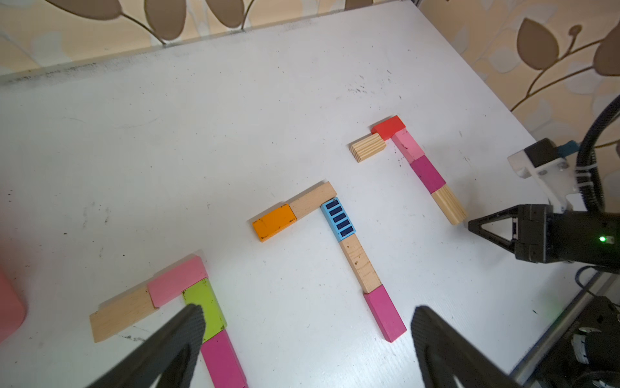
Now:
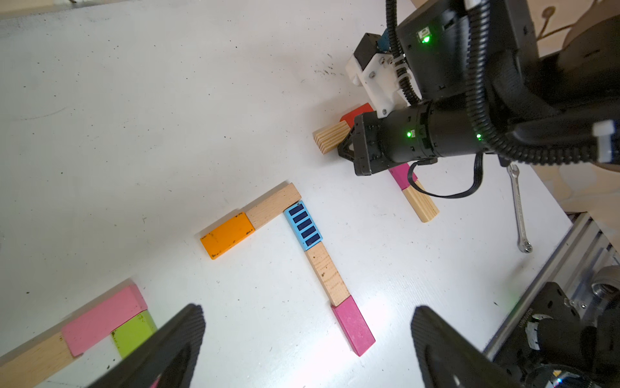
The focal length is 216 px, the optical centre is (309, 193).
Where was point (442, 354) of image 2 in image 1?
on the gripper
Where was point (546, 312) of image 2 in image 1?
[595, 326]
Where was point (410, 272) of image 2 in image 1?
[441, 270]
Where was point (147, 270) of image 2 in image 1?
[209, 246]
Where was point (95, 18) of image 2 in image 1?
[179, 54]
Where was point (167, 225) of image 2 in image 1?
[225, 211]
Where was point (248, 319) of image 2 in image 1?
[289, 296]
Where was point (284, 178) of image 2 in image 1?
[322, 177]
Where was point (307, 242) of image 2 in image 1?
[342, 233]
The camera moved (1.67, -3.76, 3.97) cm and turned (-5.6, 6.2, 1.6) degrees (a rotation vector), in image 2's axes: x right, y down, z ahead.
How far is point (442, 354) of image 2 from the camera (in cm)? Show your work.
In image 1: it moves with the camera, so can't triangulate
Depth ≈ 7.5 cm
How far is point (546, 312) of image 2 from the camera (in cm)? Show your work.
In image 1: (595, 326)
Lens distortion: small, but non-square pixels can throw off triangulation
Depth ≈ 35.0 cm
